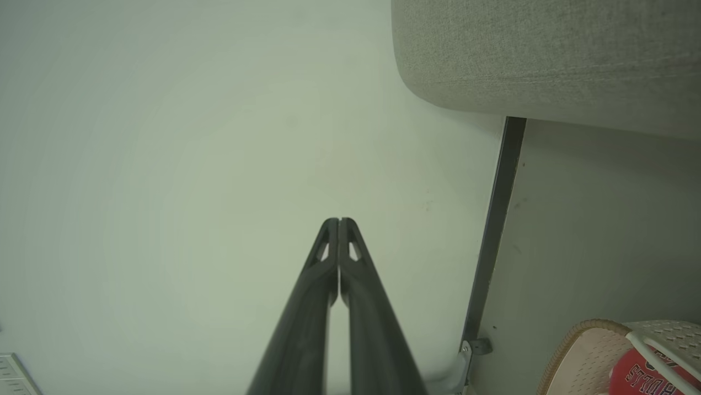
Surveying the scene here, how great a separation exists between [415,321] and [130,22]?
93.9 cm

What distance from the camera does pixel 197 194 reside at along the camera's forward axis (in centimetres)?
57.4

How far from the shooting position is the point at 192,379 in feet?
2.477

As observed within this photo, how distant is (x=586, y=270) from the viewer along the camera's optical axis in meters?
0.484

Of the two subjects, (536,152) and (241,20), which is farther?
(536,152)

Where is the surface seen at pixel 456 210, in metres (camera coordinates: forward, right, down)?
(0.677, 0.268, 0.033)

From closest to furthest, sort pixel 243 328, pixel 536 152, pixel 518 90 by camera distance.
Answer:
pixel 518 90 < pixel 536 152 < pixel 243 328

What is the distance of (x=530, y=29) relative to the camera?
0.175 m

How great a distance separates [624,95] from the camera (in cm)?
14.8

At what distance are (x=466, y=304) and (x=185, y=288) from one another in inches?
30.84

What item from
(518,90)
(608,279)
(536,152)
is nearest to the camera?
(518,90)

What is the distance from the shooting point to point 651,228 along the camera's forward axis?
0.379 metres

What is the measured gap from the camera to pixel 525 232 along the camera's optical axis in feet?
2.078

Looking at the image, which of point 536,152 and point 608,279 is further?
point 536,152

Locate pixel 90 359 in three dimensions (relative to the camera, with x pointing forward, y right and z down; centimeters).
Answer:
(67.4, -71.5, 44.3)

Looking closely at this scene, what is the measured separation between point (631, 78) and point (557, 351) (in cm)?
40.6

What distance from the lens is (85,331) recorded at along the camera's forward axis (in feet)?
2.108

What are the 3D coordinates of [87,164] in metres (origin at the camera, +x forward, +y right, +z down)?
(0.517, -0.514, -0.065)

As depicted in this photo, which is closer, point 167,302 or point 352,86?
point 352,86

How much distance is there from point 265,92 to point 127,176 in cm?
32.8

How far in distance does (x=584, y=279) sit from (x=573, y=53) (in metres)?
0.515

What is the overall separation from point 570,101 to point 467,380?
1.012 metres

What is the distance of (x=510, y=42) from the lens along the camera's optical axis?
0.195 m
